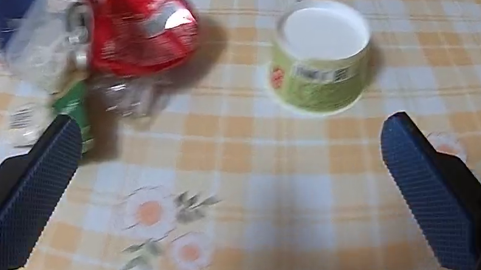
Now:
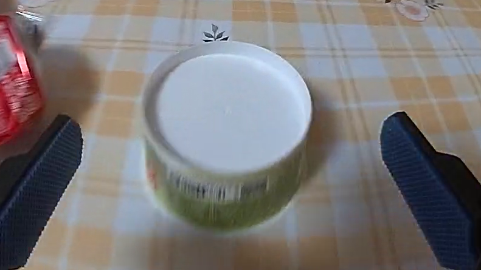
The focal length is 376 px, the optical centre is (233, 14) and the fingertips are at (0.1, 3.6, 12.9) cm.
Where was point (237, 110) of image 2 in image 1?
[329, 34]
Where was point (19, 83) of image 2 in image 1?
[187, 27]
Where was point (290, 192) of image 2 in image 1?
[358, 89]
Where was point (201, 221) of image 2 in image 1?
[308, 102]
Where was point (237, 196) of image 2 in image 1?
[332, 77]
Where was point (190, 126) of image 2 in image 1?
[304, 41]
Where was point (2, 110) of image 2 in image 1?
[175, 44]
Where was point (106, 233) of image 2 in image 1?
[247, 118]
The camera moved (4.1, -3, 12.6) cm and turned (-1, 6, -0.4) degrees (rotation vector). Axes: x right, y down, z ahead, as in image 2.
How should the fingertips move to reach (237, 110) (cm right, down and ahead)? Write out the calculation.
In image 1: (329, 34)
Lens distortion: small
With the camera's turn undone = (329, 34) rotated by (1, -6, 0.4) degrees = (288, 28)
Disparity in y = 28 - 110 = -82 px
Pixels from centre = 28 - 14 = 14 px
Depth = (focal length × move down - pixels from centre × move ahead) / disparity = (376 × (-3) - 14 × 12.6) / (-82) = (-1128 - 176.4) / (-82) = -1304.4 / (-82) = 15.9 cm
Right of the camera = (x - centre x) × depth / focal length = (237 - 233) × 15.9 / 376 = 0.2 cm
Down from the camera = (y - centre y) × depth / focal length = (110 - 14) × 15.9 / 376 = 4.1 cm
Offset = (right, down, depth) - fingertips = (0.2, 4.1, 15.9) - (0.1, 3.6, 12.9) = (0.1, 0.5, 3.0) cm
Would the fingertips close on that exact spot? no
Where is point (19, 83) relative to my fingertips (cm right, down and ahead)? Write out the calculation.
In image 1: (187, 27)
Lens distortion: too large to triangulate
Depth by eye ≈ 16.5 cm
Right of the camera ≈ -10.8 cm
Down from the camera ≈ 3.5 cm
Offset = (right, down, depth) - fingertips = (-10.8, 3.5, 16.5) - (0.1, 3.6, 12.9) = (-10.9, -0.1, 3.6) cm
Would the fingertips close on that exact spot? no
